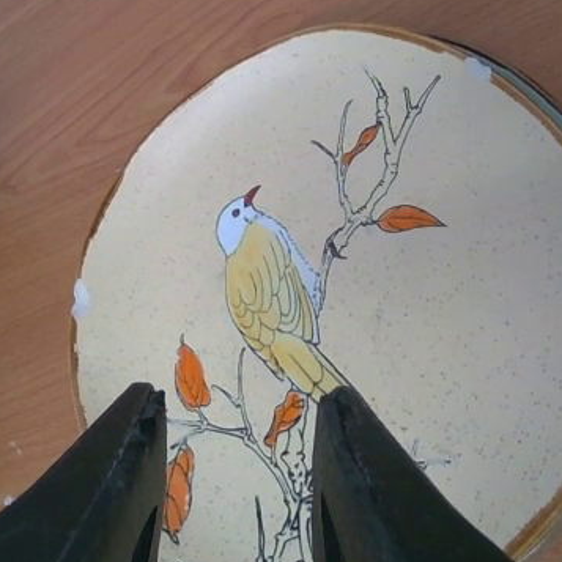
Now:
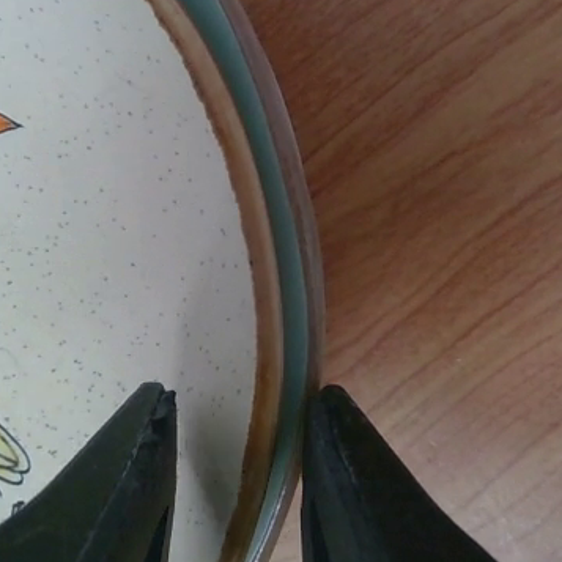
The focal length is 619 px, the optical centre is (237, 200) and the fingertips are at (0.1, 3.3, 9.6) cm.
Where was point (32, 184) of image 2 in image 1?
[443, 261]
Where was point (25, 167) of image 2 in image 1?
[441, 250]
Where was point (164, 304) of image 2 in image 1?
[527, 350]
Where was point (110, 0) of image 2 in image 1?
[551, 175]
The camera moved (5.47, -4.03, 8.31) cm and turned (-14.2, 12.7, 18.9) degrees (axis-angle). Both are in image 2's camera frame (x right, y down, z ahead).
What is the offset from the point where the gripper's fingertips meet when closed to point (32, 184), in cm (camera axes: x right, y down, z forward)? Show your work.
Match in image 1: (443, 261)
Lens distortion: small
Without the rotation = (443, 261) rotated by (14.2, -12.7, -18.9) degrees = (286, 63)
Shift in x = 286 − 32 = 254 px
Pixels from centre = 286 − 237 = 49 px
Depth = (focal length × move right − pixels from centre × move ahead) / shift = (619 × 5.47 − 49 × 8.31) / 254 = (3385.93 − 407.19) / 254 = 2978.74 / 254 = 11.7 cm
Right of the camera = (x − centre x) × depth / focal length = (32 − 237) × 11.7 / 619 = -3.9 cm
Down from the camera = (y − centre y) × depth / focal length = (184 − 200) × 11.7 / 619 = -0.3 cm
From the fingertips = (right, down, depth) − fingertips = (-3.9, -0.3, 11.7) − (0.1, 3.3, 9.6) = (-4.0, -3.6, 2.1) cm
If I closed now, would that point be between the fingertips? no
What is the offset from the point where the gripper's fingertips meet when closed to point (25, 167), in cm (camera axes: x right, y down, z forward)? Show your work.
Match in image 1: (441, 250)
Lens distortion: small
Without the rotation = (441, 250) rotated by (14.2, -12.7, -18.9) degrees = (282, 53)
Shift in x = 282 − 25 = 257 px
Pixels from centre = 282 − 237 = 45 px
Depth = (focal length × move right − pixels from centre × move ahead) / shift = (619 × 5.47 − 45 × 8.31) / 257 = (3385.93 − 373.95) / 257 = 3011.98 / 257 = 11.7 cm
Right of the camera = (x − centre x) × depth / focal length = (25 − 237) × 11.7 / 619 = -4.0 cm
Down from the camera = (y − centre y) × depth / focal length = (167 − 200) × 11.7 / 619 = -0.6 cm
From the fingertips = (right, down, depth) − fingertips = (-4.0, -0.6, 11.7) − (0.1, 3.3, 9.6) = (-4.1, -3.9, 2.1) cm
If I closed now, would that point be between the fingertips? no
